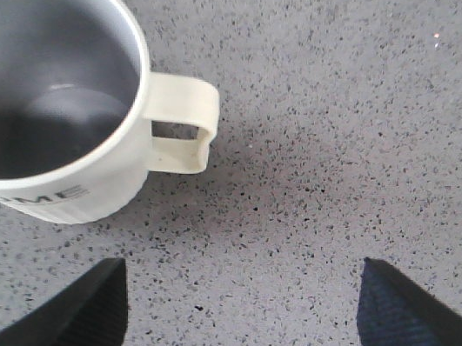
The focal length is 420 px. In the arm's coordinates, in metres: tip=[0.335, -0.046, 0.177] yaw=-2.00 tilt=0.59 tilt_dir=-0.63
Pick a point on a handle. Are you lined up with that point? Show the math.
Handle: pixel (183, 100)
Where the gripper would land: (224, 294)
Offset right in the picture: about -0.020 m
Offset up in the picture: about 0.070 m
Picture right, in the arm's axes = (cos(yaw), sin(yaw)) = (cos(-2.00), sin(-2.00)) = (-0.416, -0.909)
Picture up, in the arm's axes = (-sin(yaw), cos(yaw)) = (0.909, -0.416)
Move = offset right * picture right + offset up * picture up = -0.020 * (-0.416, -0.909) + 0.070 * (0.909, -0.416) = (0.072, -0.011) m
New position = tip + move = (0.335, -0.046) + (0.072, -0.011) = (0.407, -0.057) m
Length of the move = sqrt(0.072^2 + (-0.011)^2) = 0.073 m
Lined up (within 0.02 m)? 0.073 >= 0.02, so no
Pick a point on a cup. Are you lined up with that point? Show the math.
Cup: pixel (65, 96)
Where the gripper would land: (224, 294)
Offset right in the picture: about -0.081 m
Offset up in the picture: about 0.103 m
Picture right, in the arm's axes = (cos(yaw), sin(yaw)) = (cos(-2.00), sin(-2.00)) = (-0.416, -0.909)
Picture up, in the arm's axes = (-sin(yaw), cos(yaw)) = (0.909, -0.416)
Move = offset right * picture right + offset up * picture up = -0.081 * (-0.416, -0.909) + 0.103 * (0.909, -0.416) = (0.127, 0.031) m
New position = tip + move = (0.335, -0.046) + (0.127, 0.031) = (0.462, -0.015) m
Length of the move = sqrt(0.127^2 + 0.031^2) = 0.131 m
Lined up (within 0.02 m)? 0.131 >= 0.02, so no
